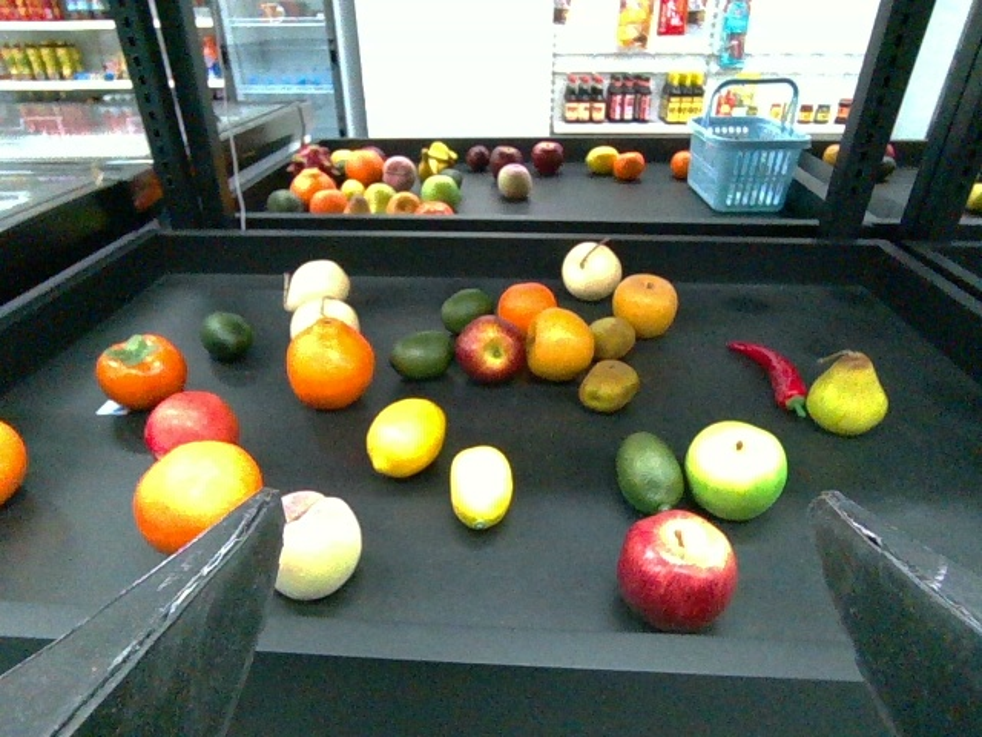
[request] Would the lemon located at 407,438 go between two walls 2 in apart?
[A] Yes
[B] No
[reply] [B] No
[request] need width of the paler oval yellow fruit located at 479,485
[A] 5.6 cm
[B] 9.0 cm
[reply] [A] 5.6 cm
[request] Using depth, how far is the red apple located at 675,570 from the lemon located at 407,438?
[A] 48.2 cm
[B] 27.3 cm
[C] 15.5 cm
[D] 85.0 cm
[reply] [B] 27.3 cm
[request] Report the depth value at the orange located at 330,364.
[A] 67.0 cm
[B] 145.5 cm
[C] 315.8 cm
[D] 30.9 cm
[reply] [A] 67.0 cm
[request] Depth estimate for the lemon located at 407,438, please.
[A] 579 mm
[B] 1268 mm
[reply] [A] 579 mm
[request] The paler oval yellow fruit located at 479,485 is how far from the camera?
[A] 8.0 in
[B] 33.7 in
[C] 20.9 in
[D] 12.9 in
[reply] [C] 20.9 in
